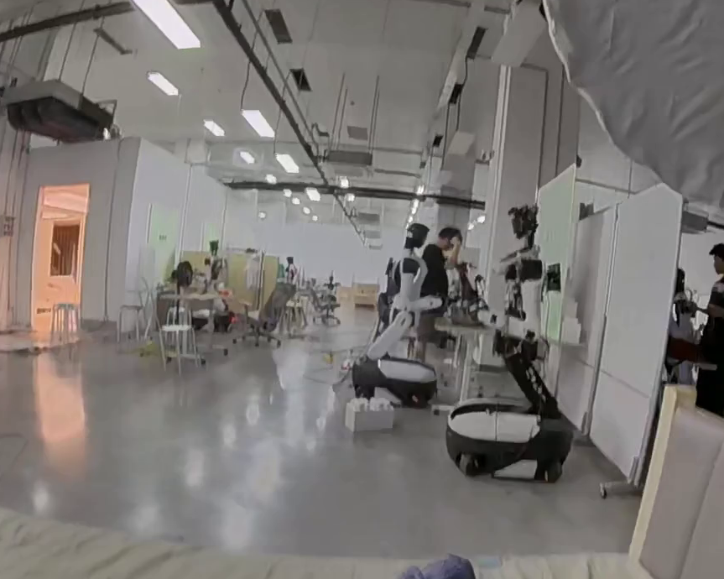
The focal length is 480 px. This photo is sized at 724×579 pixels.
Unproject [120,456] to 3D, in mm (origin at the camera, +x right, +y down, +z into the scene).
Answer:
(-1442, 896, 2459)

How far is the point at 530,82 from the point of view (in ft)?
18.839

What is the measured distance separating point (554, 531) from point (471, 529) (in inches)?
15.50

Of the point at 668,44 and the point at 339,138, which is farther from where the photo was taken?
the point at 339,138

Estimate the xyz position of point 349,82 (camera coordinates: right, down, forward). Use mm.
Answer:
(-282, -3358, 7384)

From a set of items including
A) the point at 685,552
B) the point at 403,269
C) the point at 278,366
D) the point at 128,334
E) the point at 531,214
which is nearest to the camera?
the point at 685,552

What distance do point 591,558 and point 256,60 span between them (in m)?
5.977

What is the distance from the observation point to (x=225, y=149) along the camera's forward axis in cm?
778.8

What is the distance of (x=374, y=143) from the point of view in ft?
25.989

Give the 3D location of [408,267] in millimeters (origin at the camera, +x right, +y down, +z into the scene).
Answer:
(376, -187, 3939)

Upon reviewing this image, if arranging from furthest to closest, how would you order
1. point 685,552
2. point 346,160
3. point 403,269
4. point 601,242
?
1. point 346,160
2. point 403,269
3. point 601,242
4. point 685,552

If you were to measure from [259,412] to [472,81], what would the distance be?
5612 millimetres

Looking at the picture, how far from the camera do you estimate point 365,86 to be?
7407 millimetres

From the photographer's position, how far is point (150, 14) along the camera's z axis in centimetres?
386.3

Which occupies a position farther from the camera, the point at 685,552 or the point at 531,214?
the point at 531,214

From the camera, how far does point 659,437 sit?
2.667ft

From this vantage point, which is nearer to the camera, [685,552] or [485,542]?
[685,552]

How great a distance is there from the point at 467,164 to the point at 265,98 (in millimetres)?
3320

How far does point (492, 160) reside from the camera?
19.853ft

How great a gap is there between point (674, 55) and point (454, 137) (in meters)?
6.692

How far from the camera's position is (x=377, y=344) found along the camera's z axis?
4037 mm

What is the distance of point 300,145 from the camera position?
7629 mm

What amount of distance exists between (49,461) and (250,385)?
2.282 meters
